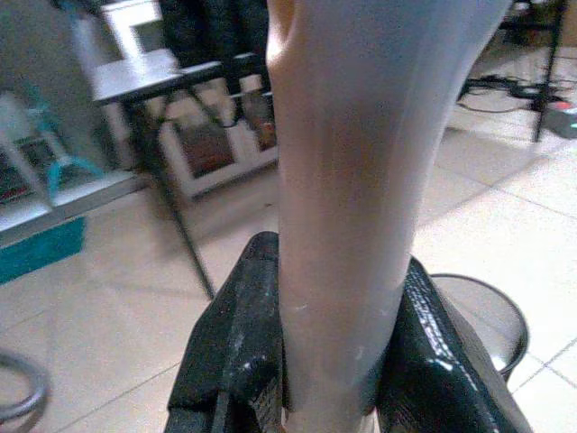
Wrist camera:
**Question:** Camera distance of the spot at pixel (409,317) (mm)?
**Answer:** In camera coordinates, the spot at pixel (409,317) has a depth of 66 millimetres.

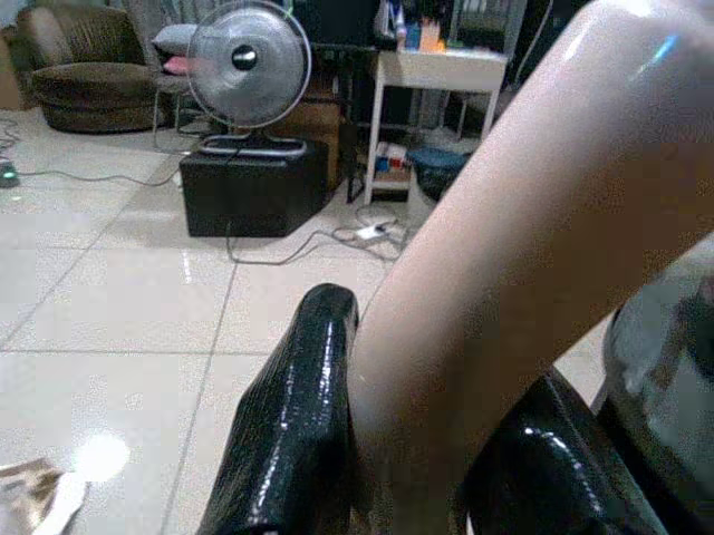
**Question:** Camera distance of the spot at pixel (362,439) (mm)?
**Answer:** In camera coordinates, the spot at pixel (362,439) has a depth of 62 millimetres.

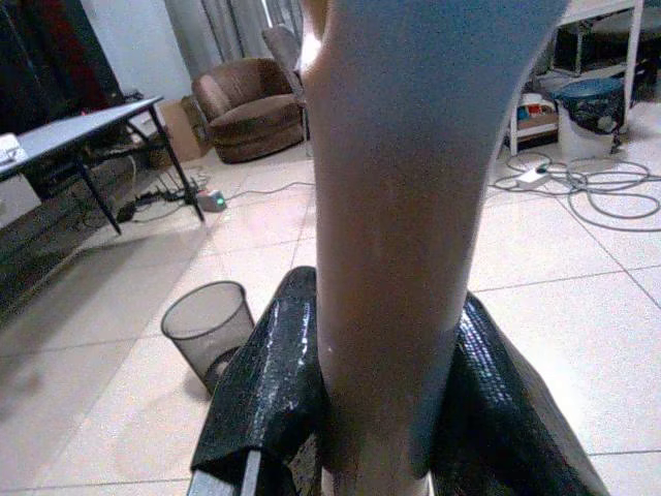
**Question:** Camera distance of the spot at pixel (351,420) (mm)?
**Answer:** In camera coordinates, the spot at pixel (351,420) has a depth of 62 millimetres.

